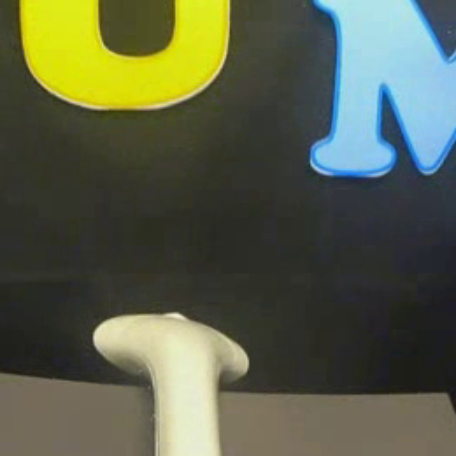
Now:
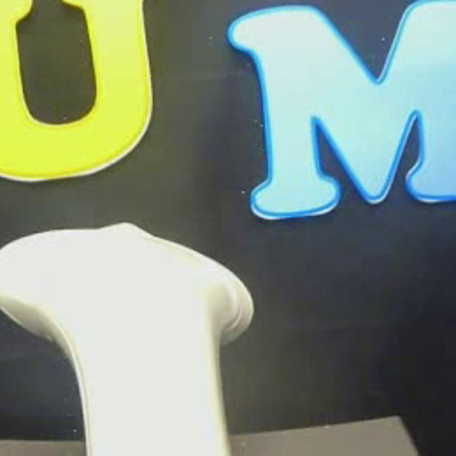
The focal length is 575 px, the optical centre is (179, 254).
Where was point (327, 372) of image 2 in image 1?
[353, 328]
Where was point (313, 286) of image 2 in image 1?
[354, 245]
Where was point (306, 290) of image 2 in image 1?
[347, 247]
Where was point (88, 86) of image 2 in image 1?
[166, 24]
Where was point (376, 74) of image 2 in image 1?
[448, 53]
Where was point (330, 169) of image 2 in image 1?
[390, 135]
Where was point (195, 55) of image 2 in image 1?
[277, 7]
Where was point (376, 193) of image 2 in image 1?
[429, 165]
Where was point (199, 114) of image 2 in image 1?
[272, 64]
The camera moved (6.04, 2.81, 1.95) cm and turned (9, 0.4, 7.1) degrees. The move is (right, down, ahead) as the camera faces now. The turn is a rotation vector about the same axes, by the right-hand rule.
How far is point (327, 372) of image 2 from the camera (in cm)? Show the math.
Same point in image 1: (353, 328)
Lens distortion: too large to triangulate
Estimated depth ≈ 79.5 cm
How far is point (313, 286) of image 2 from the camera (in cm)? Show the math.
Same point in image 1: (354, 245)
Lens distortion: too large to triangulate
Estimated depth ≈ 76.0 cm
